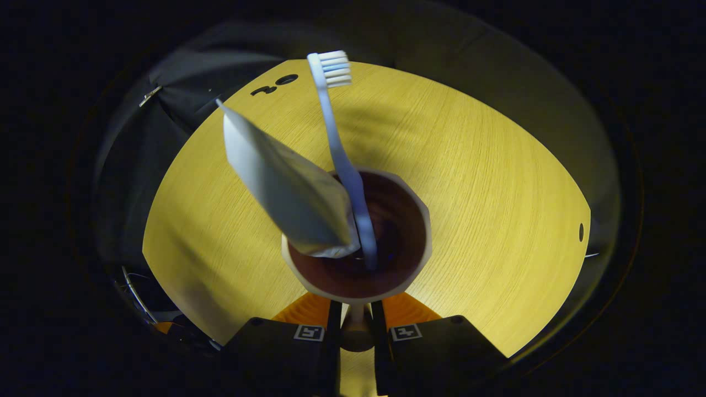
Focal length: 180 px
Q1. Tell me the distance from the viewpoint to the white-bristled plastic toothbrush at (341,154). Use mm. Answer in a sentence.
A1. I'd say 89mm.

Q2. Range to point (216,125)? Use mm. Tell me briefly.
A2. About 264mm from the camera.

Q3. Give me the range from the camera to point (317,295). Use mm. Answer in a sentence.
A3. The camera is 106mm from point (317,295).

Q4. please estimate depth for point (501,208)
Use mm. Answer in a sentence.
A4. I'd estimate 178mm.

Q5. Distance of point (310,75) from the lens? Use mm. Answer in a sentence.
A5. I'd say 275mm.

Q6. Could you estimate how far point (422,209) is from the camera? Use mm. Tell me briefly.
A6. 90mm from the camera.

Q7. Point (284,113) vs point (485,184): is the first one nearer the camera?
A7. No

